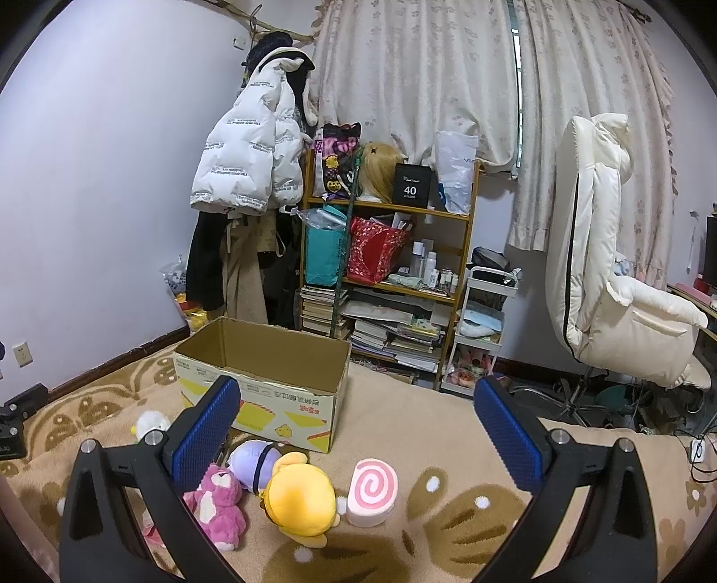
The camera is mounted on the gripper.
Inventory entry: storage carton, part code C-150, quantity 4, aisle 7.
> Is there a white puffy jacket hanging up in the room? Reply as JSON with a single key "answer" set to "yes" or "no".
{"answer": "yes"}
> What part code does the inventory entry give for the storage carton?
C-150
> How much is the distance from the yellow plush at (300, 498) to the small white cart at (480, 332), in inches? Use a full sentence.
A straight line from the yellow plush at (300, 498) to the small white cart at (480, 332) would be 36.8 inches long.
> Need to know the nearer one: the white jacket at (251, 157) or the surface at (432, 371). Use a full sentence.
Weighing the white jacket at (251, 157) against the surface at (432, 371) for camera distance, the nearer is the white jacket at (251, 157).
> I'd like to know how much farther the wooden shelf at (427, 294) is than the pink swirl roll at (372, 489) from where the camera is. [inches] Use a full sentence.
Measured from the camera, the wooden shelf at (427, 294) sits behind the pink swirl roll at (372, 489) by 32.2 inches.
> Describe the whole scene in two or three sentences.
A bedroom is seen over a tan blanket with a paw pattern, where several plush toys lie beside an open cardboard box. Behind it are a crowded shelf, hanging coats, patterned curtains and a cream padded chair. Two dark gripper fingers with blue pads reach in from the bottom of the view.
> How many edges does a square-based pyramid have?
Eight edges
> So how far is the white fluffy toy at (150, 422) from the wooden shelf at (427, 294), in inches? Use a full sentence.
The direct distance between the white fluffy toy at (150, 422) and the wooden shelf at (427, 294) works out to 38.9 inches.
